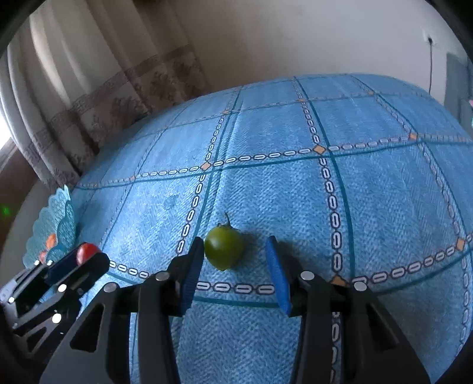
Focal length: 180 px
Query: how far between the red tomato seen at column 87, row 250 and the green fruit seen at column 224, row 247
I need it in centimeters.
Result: The distance is about 11.1 centimetres.
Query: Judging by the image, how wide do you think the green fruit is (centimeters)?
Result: 2.7 centimetres or so.
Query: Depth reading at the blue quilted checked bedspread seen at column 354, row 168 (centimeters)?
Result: Somewhere near 13.9 centimetres.
